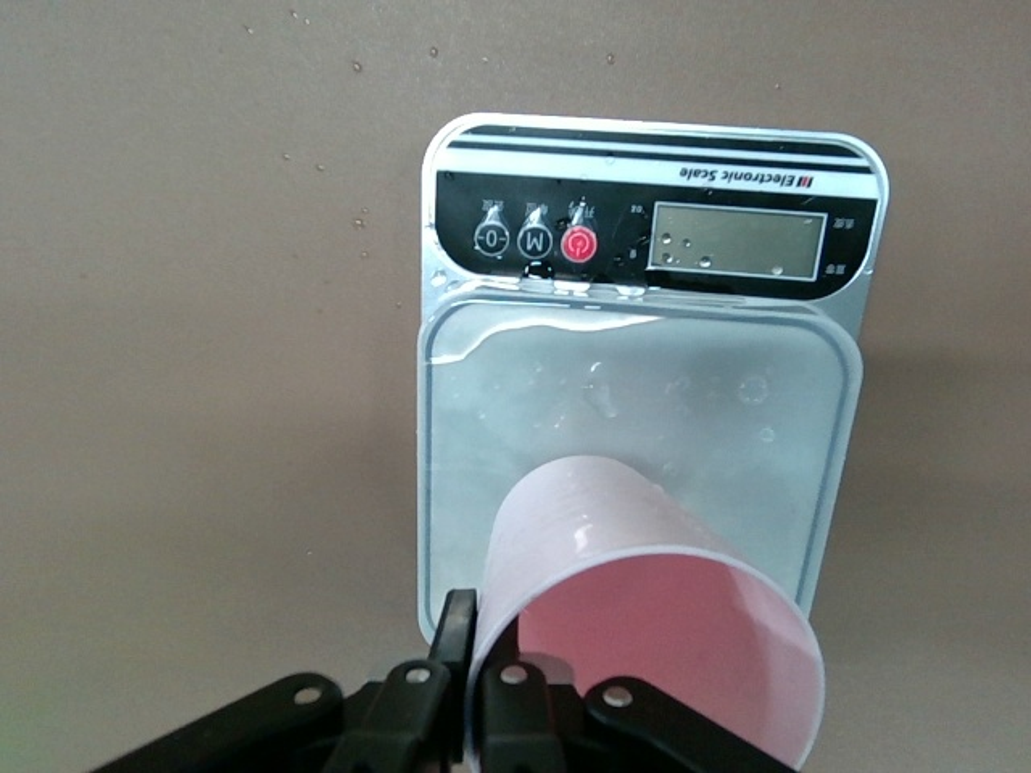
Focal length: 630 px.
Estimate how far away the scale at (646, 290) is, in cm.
20.3
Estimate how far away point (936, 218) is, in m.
0.208
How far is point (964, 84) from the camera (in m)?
0.195
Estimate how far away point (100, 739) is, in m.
0.325
